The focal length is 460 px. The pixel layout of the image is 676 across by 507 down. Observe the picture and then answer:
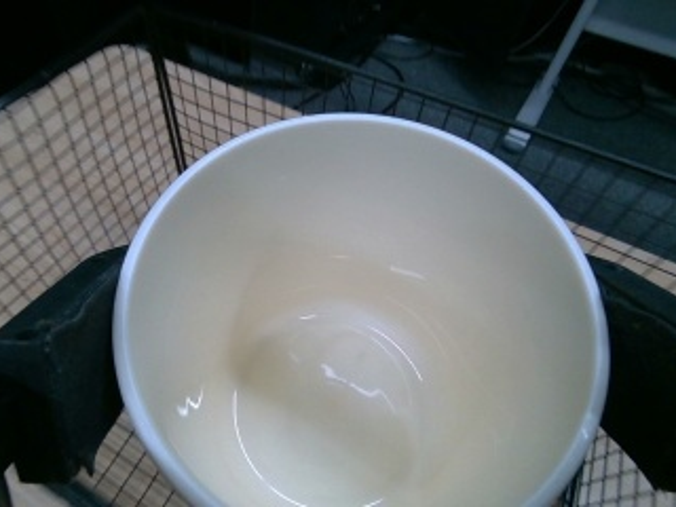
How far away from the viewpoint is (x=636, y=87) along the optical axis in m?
1.838

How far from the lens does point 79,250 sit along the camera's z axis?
0.357m

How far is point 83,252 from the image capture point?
14.06 inches

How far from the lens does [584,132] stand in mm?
1647

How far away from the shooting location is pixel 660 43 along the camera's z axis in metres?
1.461

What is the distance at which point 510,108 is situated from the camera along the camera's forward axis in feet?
5.487

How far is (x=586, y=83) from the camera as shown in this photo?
5.978ft

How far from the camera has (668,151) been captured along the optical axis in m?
1.640

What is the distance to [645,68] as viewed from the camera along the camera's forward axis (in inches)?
75.62
